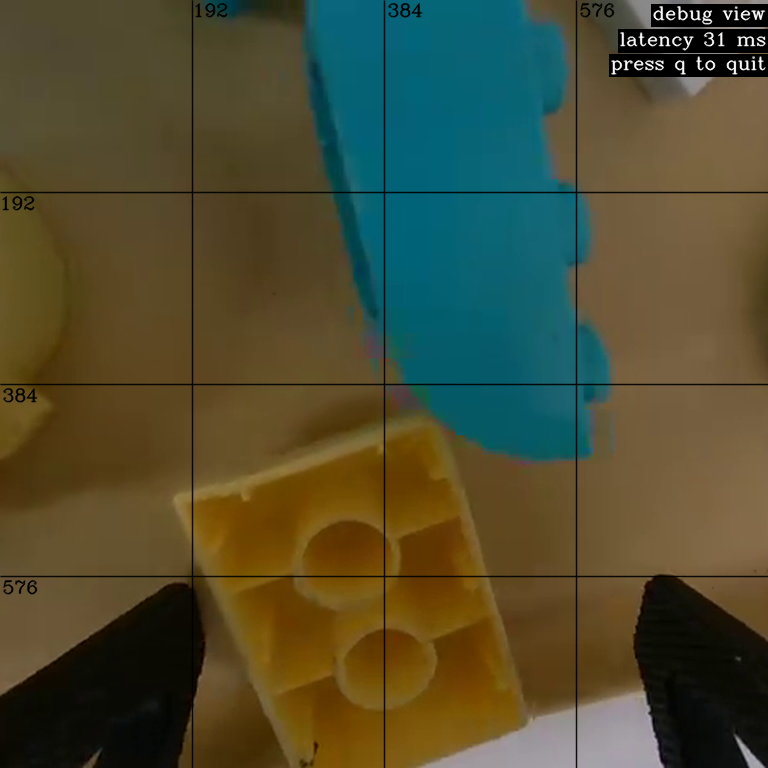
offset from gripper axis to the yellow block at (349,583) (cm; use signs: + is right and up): -0.9, 1.5
